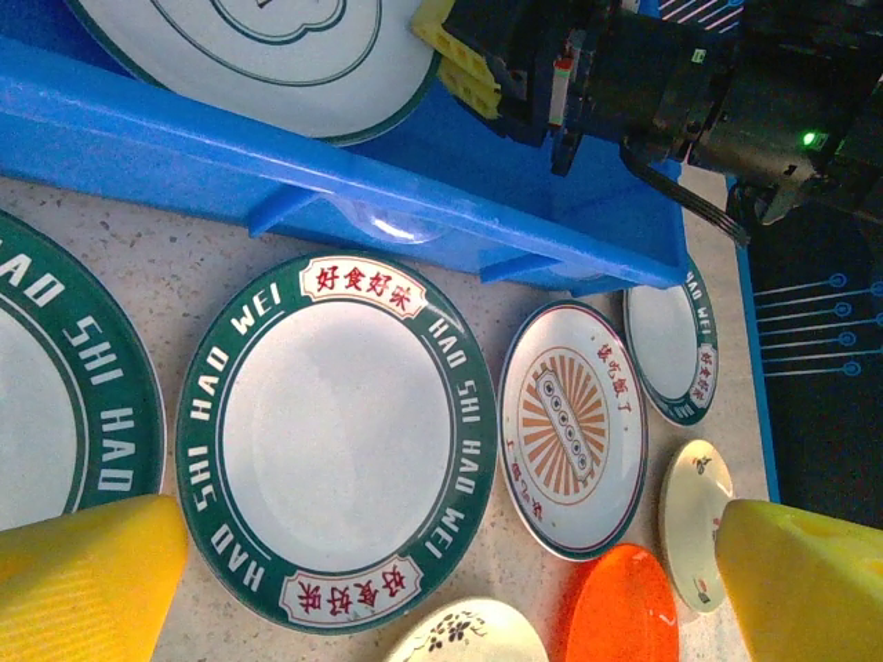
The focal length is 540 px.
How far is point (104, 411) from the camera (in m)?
0.20
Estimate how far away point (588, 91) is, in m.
0.24
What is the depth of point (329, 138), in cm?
25.6
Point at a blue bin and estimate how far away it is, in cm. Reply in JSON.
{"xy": [439, 192], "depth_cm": 20.2}
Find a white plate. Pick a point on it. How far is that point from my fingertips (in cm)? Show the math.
Where the fingertips would meet: at (448, 527), depth ≈ 9.3 cm
White plate: at (697, 486), depth ≈ 51.5 cm
Forward = object depth - fingertip depth = 51.5 - 9.3 = 42.2 cm
Right of the fingertips ≈ 24.6 cm
Down from the fingertips ≈ 11.6 cm
Total distance = sqrt(forward^2 + right^2 + down^2) = sqrt(42.2^2 + 24.6^2 + 11.6^2) = 50.2 cm
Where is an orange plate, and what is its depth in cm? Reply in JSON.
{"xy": [624, 619], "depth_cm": 40.4}
